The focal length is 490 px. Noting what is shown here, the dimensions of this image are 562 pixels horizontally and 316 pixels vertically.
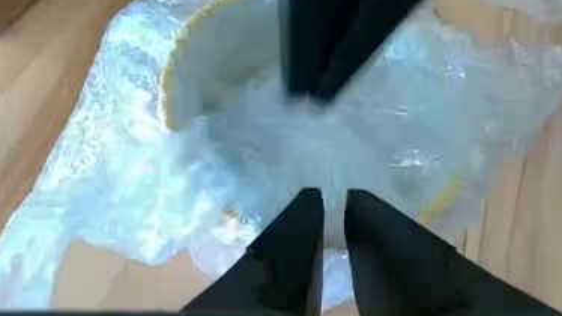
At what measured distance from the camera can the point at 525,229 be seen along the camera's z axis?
246 millimetres

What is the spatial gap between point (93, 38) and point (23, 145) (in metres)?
0.069

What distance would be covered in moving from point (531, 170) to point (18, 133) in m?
0.262

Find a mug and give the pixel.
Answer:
[187, 41]

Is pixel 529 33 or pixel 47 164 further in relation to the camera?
pixel 529 33

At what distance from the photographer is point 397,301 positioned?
0.236ft

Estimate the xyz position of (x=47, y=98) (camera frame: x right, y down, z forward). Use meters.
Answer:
(-0.114, -0.029, 0.237)

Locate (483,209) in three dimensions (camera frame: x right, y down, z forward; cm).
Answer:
(10.3, 2.6, 24.7)

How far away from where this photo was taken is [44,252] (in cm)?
20.3

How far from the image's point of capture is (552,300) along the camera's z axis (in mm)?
231

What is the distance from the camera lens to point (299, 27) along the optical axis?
0.102m

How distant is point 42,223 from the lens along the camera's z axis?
206 millimetres

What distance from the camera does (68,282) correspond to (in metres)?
0.201

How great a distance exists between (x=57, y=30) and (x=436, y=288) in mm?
251

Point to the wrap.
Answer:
(256, 157)

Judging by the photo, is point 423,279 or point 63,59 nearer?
point 423,279

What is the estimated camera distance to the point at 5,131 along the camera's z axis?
0.227m

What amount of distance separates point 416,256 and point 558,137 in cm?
24.8

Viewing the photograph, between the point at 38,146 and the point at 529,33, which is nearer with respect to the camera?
the point at 38,146
